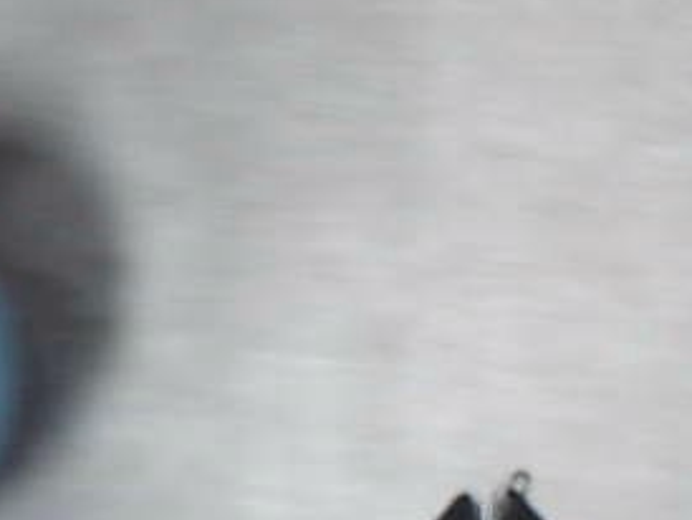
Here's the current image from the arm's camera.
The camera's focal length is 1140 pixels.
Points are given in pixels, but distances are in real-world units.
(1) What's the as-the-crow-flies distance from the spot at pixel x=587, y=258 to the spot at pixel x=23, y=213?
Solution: 18.3 cm
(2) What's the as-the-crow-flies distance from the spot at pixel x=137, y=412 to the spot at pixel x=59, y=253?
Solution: 5.7 cm
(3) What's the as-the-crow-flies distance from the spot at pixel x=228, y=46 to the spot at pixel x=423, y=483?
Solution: 14.2 cm
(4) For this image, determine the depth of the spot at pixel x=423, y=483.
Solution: 31.0 cm
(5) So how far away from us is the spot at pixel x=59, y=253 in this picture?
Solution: 36.9 cm
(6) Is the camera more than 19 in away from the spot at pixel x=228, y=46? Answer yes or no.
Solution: no
